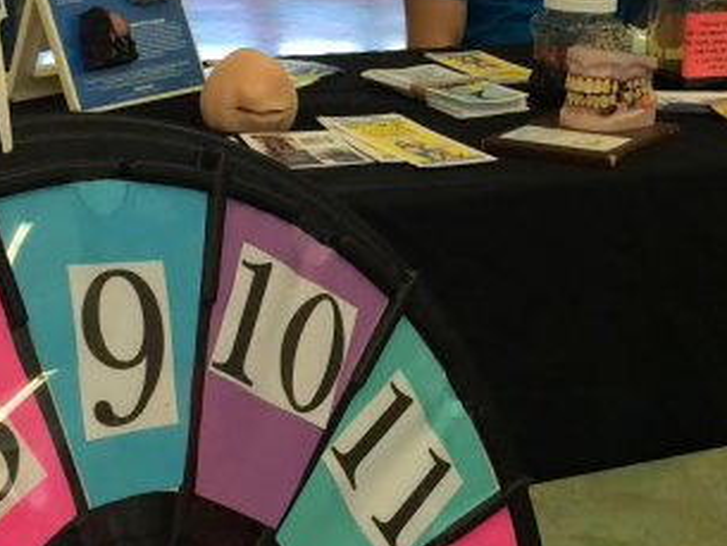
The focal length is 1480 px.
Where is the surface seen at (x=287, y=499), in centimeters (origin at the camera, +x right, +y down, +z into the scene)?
(-5, 16, 108)

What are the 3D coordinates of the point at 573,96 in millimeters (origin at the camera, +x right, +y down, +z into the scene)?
(244, -205, 1701)

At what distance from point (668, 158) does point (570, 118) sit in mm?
128

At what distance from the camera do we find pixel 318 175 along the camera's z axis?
1494 millimetres

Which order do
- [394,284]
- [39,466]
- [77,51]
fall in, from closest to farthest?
[39,466]
[394,284]
[77,51]

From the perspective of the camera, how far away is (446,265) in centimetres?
150

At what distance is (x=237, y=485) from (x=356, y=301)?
17 cm

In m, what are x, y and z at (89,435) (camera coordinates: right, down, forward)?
(-0.18, 0.10, 0.98)

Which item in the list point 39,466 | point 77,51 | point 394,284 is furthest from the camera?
point 77,51

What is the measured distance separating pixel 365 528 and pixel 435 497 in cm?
7

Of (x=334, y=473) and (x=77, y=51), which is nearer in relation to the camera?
(x=334, y=473)

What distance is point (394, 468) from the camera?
114 centimetres

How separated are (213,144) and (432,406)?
0.89ft

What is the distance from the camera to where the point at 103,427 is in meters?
0.98

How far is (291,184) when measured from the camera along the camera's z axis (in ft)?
3.65

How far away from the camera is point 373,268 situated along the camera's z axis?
1140mm

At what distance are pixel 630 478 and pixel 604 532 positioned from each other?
126 millimetres

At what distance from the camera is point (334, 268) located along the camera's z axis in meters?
1.12

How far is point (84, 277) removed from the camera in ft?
3.26

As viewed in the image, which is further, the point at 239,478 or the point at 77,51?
the point at 77,51

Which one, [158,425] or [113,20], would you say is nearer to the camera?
[158,425]

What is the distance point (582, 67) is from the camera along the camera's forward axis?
1.69 metres

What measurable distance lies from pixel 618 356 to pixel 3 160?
86 centimetres
